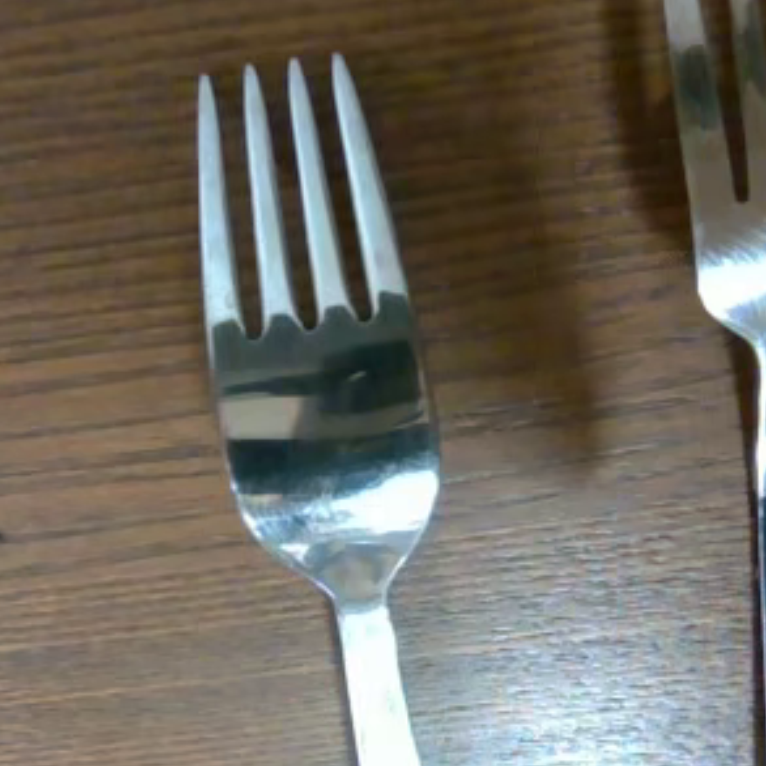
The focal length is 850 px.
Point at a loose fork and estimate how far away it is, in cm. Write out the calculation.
Pixel: (312, 409)
Endpoints: (242, 520), (437, 482)
Apparent span = sqrt((437 - 242)^2 + (520 - 482)^2) = 199 px
Real span: about 2.5 cm
Depth = focal length * real span / apparent span = 850 * 2.5 / 199 = 10.7 cm
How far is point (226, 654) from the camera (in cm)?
13.1
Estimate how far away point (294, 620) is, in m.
0.129
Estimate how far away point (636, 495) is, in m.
0.126
